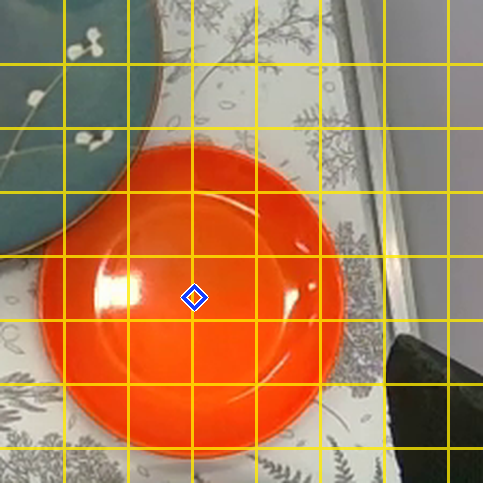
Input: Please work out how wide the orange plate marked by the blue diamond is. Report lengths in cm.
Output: 15.1 centimeters
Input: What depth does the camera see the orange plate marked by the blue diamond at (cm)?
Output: 41.9 centimeters
